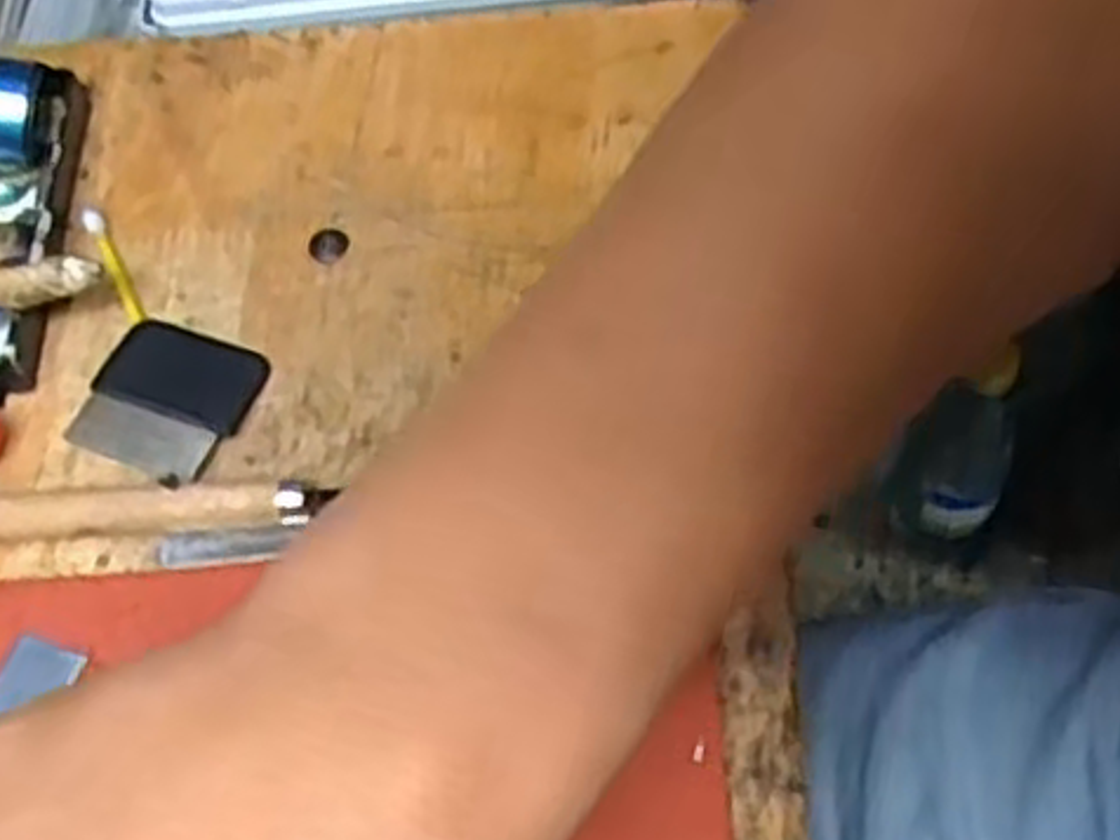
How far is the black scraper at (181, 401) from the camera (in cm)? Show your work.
Edges: (210, 335), (140, 478)
Physical span ≈ 3.9 cm
Span in the image = √((210 - 140)² + (478 - 335)²) = 159 px
Focal length ≈ 1460 px
Depth = focal length × physical span / span in the image = 1460 × 3.9 / 159 = 35.8 cm
